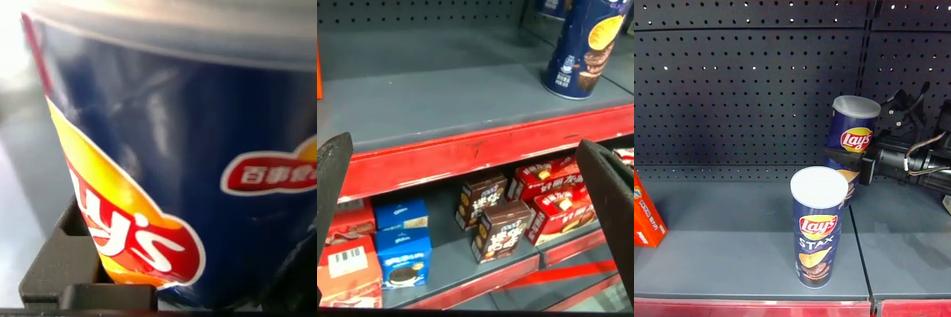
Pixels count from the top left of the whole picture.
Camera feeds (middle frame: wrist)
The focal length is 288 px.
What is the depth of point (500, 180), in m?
0.646
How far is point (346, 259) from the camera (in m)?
0.464
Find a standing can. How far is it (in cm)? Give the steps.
Position in the image: (580, 57)
Opposite edges: (561, 33), (610, 54)
Apparent size = √((610 − 561)² + (54 − 33)²) = 53 px
Real size ≈ 6.4 cm
Depth = focal length × real size / apparent size = 288 × 6.4 / 53 = 34.8 cm
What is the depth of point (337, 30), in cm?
46.0
